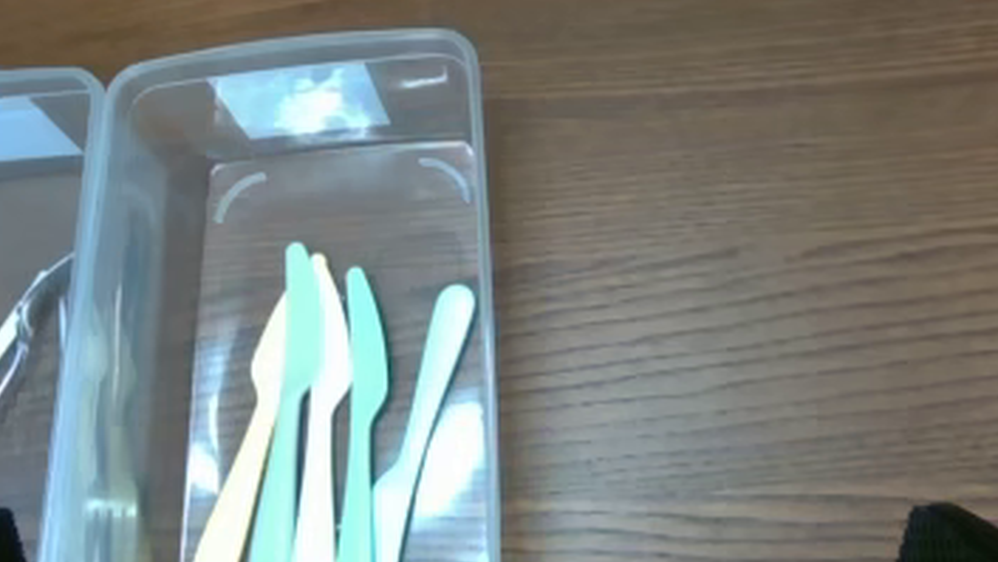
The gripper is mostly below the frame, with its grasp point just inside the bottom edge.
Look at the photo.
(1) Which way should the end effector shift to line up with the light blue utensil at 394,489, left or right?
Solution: left
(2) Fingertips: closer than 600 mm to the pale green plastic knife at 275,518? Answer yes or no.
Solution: Yes
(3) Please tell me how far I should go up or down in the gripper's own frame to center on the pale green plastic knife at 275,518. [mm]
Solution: down 257
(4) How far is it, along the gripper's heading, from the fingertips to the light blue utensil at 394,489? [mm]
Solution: 277
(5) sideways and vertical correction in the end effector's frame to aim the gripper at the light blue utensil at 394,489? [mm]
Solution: left 27, down 239
